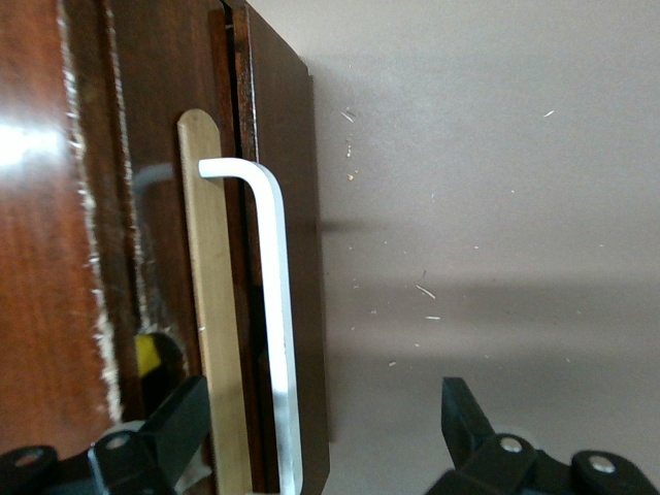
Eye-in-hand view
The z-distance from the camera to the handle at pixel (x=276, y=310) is 16.6cm.
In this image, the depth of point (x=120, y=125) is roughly 12.3cm.
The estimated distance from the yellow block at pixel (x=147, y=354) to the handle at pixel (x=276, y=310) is 5.2cm.
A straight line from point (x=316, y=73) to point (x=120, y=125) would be 21.0cm long.
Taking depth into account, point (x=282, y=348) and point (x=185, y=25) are 13.5cm apart.
